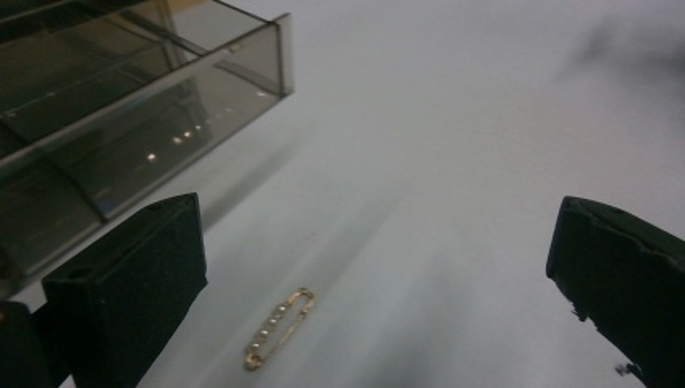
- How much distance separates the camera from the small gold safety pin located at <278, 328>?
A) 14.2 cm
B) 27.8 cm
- A) 14.2 cm
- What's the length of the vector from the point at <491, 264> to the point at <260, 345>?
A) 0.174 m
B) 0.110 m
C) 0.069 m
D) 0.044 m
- B) 0.110 m
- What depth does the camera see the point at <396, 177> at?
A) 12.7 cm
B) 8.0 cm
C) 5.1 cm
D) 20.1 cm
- D) 20.1 cm
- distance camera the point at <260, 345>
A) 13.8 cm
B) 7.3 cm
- A) 13.8 cm
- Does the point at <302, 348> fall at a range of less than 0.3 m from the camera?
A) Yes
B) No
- A) Yes
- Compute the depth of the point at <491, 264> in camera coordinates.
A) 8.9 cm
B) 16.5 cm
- B) 16.5 cm
